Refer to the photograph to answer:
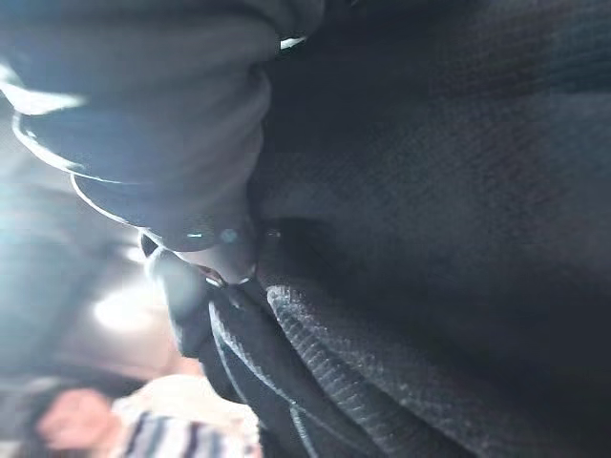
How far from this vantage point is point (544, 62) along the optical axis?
0.219ft

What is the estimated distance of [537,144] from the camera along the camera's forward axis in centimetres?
7.2

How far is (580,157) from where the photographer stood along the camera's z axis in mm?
68

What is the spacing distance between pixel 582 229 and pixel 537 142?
2.3 cm

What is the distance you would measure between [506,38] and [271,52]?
0.176 feet

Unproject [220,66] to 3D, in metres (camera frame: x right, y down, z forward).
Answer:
(-0.016, -0.038, 0.066)

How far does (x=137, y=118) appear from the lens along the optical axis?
0.216 ft

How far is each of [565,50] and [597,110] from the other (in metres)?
0.014

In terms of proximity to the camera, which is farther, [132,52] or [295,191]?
[295,191]

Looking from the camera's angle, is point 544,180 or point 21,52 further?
point 544,180

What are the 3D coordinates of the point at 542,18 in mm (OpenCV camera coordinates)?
(53, -47, 64)

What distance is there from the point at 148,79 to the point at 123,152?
0.018 meters

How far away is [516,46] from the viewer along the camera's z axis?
0.069m

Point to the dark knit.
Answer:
[430,239]

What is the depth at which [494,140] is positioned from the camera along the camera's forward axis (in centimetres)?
7.5

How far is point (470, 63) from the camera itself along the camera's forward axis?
7.4 cm

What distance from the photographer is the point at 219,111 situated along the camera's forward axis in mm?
70
